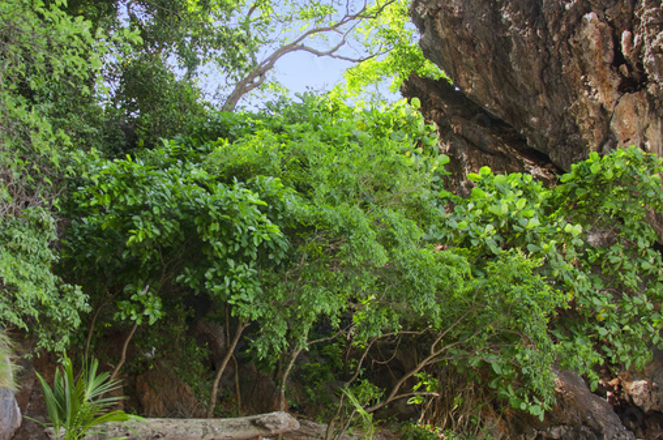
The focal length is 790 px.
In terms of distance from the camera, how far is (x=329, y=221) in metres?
7.19

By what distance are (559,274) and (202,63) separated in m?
6.18

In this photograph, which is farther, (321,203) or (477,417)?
(477,417)

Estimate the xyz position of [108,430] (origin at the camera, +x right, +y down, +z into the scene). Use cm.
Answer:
(-206, 194, 724)

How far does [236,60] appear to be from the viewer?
41.8 ft

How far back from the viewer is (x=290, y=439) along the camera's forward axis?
9041 millimetres

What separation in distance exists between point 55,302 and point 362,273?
9.15 feet

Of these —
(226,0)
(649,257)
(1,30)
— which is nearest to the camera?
(1,30)

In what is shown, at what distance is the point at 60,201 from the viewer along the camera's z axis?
7350 mm

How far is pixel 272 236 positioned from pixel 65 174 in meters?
2.09

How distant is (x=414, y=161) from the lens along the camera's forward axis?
8.31 meters

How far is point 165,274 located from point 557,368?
5425mm

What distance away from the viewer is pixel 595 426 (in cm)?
1106

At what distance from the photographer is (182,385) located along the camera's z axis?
9.04 metres

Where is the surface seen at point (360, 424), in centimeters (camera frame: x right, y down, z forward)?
(34, 246, 959)

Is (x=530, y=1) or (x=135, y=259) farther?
(x=530, y=1)

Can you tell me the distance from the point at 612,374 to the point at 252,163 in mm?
8684

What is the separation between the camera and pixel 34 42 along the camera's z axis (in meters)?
6.72

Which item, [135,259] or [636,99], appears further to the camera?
[636,99]

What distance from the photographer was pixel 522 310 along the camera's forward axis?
8.50 meters

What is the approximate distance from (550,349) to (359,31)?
37.6 ft

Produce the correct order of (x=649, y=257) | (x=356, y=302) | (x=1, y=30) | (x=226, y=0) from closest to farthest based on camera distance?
1. (x=1, y=30)
2. (x=356, y=302)
3. (x=649, y=257)
4. (x=226, y=0)

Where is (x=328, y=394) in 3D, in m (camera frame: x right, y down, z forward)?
(-0.05, 2.23, 10.15)
